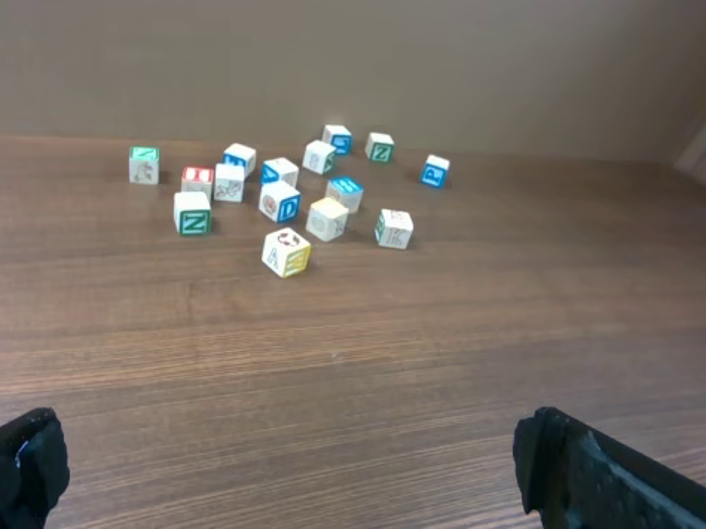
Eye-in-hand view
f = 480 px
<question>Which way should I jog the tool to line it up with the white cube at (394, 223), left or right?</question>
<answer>The answer is right.</answer>
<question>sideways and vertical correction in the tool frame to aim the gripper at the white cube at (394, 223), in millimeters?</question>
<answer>In the gripper's frame, pointing the fingers straight at the white cube at (394, 223) calls for a shift of 99 mm right and 109 mm down.</answer>
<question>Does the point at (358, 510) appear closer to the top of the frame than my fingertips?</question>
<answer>No.</answer>
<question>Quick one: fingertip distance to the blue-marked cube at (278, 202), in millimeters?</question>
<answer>The gap is 412 mm.</answer>
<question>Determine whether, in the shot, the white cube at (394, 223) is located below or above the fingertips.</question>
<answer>In the shot, the white cube at (394, 223) is above the fingertips.</answer>
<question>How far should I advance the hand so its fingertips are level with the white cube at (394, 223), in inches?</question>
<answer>The white cube at (394, 223) is 15.4 in ahead.</answer>
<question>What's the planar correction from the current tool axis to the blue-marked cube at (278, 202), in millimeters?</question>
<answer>Move the gripper 20 mm left and 91 mm down.</answer>
